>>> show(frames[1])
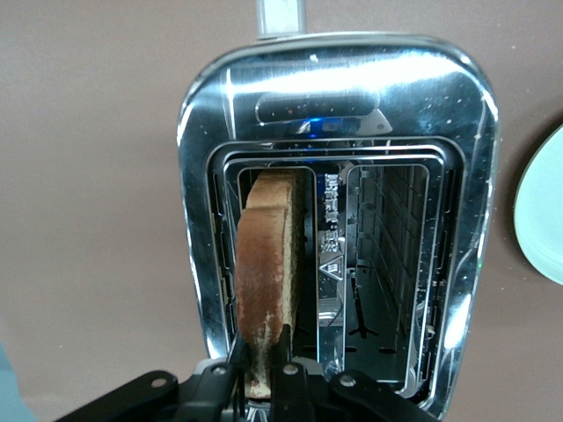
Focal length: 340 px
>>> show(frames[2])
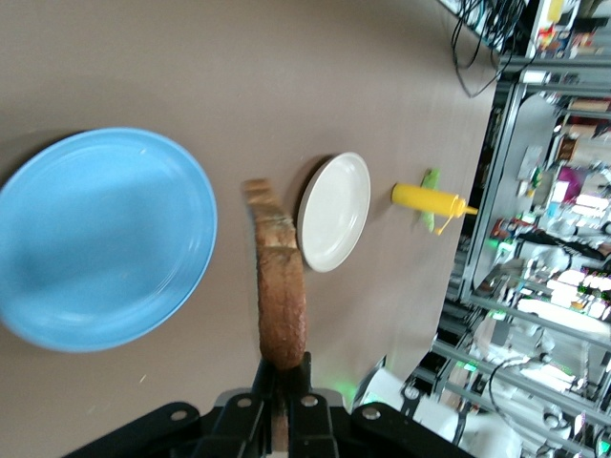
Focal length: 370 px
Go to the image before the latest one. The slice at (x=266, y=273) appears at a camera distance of 13.0 cm.
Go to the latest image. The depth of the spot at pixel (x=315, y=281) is 67.0 cm.
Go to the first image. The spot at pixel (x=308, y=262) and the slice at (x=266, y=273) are 6.2 cm apart.
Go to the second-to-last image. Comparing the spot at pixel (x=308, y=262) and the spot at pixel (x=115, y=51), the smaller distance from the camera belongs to the spot at pixel (x=308, y=262).
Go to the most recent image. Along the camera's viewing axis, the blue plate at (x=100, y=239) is 32.4 cm out.
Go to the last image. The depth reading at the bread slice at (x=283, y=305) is 13.6 cm.
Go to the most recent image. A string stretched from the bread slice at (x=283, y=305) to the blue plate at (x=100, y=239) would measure 25.7 cm.
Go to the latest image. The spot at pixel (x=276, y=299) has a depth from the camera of 13.7 cm.
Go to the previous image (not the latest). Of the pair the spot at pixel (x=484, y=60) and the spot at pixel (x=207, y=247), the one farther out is the spot at pixel (x=484, y=60).
